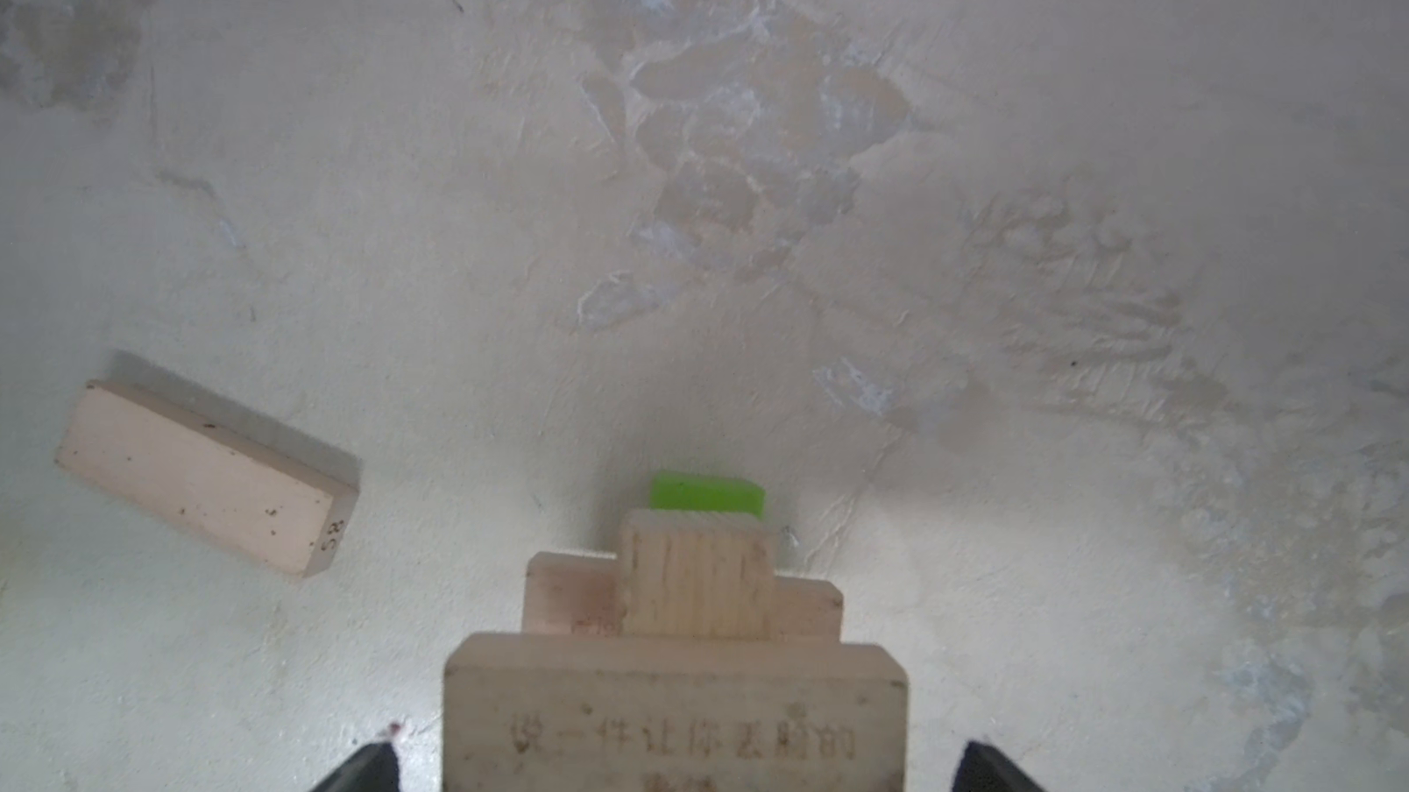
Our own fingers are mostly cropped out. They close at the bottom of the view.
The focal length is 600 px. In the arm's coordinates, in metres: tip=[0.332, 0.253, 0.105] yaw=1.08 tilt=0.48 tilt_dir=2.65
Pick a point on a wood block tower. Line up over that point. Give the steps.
Wood block tower: pixel (690, 589)
Going straight down, the gripper lands at: (672, 787)
Offset right in the image ≈ 0.003 m
Offset up in the image ≈ 0.026 m
Image right, in the arm's axes = (cos(yaw), sin(yaw)) = (cos(1.08), sin(1.08)) = (0.471, 0.882)
Image up, in the arm's axes = (-sin(yaw), cos(yaw)) = (-0.882, 0.471)
Move = offset right * image right + offset up * image up = 0.003 * (0.471, 0.882) + 0.026 * (-0.882, 0.471) = (-0.022, 0.015) m
Goal = tip + move = (0.332, 0.253) + (-0.022, 0.015) = (0.310, 0.268) m
Length of the move = sqrt((-0.022)^2 + 0.015^2) = 0.027 m
Lined up before the move (within 0.02 m)? 0.027 >= 0.02, so no
